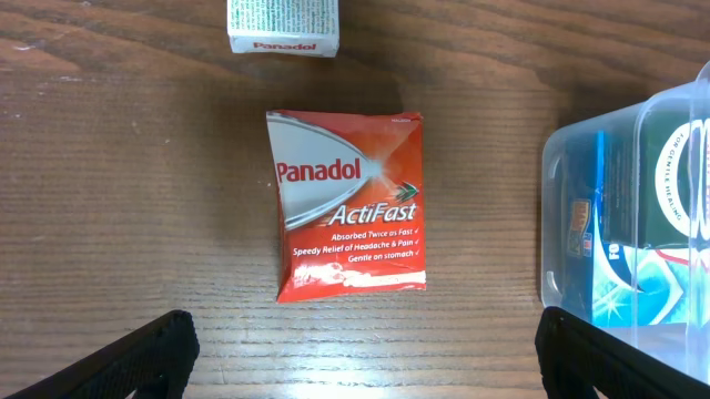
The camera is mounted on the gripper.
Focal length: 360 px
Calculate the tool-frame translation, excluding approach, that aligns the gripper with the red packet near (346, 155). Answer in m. 0.004 to the left; 0.021 up
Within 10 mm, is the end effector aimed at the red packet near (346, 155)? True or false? False.
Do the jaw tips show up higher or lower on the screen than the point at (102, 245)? Lower.
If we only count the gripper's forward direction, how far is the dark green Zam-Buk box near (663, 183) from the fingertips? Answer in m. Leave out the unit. 0.072
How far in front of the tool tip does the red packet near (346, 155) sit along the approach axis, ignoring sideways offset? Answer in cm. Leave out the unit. 7.6
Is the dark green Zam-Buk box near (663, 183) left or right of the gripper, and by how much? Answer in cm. 13.4 to the right
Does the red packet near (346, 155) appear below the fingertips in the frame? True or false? False.
